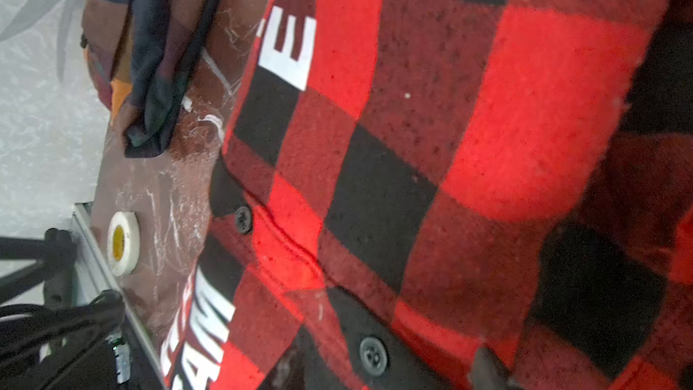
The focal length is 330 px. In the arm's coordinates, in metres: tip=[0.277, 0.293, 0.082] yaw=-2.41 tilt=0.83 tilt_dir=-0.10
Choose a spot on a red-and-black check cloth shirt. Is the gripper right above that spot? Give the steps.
Red-and-black check cloth shirt: at (465, 159)
Spot straight below the gripper: (410, 344)
Gap right in the picture ≈ 0.023 m
Gap up in the picture ≈ 0.054 m
Picture right, in the arm's axes = (cos(yaw), sin(yaw)) = (cos(-2.41), sin(-2.41)) = (-0.744, -0.668)
Picture up, in the arm's axes = (-sin(yaw), cos(yaw)) = (0.668, -0.744)
Move = gap right × picture right + gap up × picture up = 0.023 × (-0.744, -0.668) + 0.054 × (0.668, -0.744) = (0.019, -0.056) m
New position = tip + move = (0.277, 0.293) + (0.019, -0.056) = (0.296, 0.237) m
Length of the move = √(0.019² + (-0.056)²) = 0.059 m
Lined up (within 0.02 m)? 0.059 ≥ 0.02, so no
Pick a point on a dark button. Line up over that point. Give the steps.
Dark button: at (374, 359)
Spot straight below the gripper: (410, 344)
Gap right in the picture ≈ -0.013 m
Gap up in the picture ≈ -0.007 m
Picture right, in the arm's axes = (cos(yaw), sin(yaw)) = (cos(-2.41), sin(-2.41)) = (-0.744, -0.668)
Picture up, in the arm's axes = (-sin(yaw), cos(yaw)) = (0.668, -0.744)
Move = gap right × picture right + gap up × picture up = -0.013 × (-0.744, -0.668) + (-0.007) × (0.668, -0.744) = (0.005, 0.014) m
New position = tip + move = (0.277, 0.293) + (0.005, 0.014) = (0.282, 0.307) m
Length of the move = √(0.005² + 0.014²) = 0.015 m
Lined up to begin with (within 0.02 m)? 0.015 < 0.02, so yes
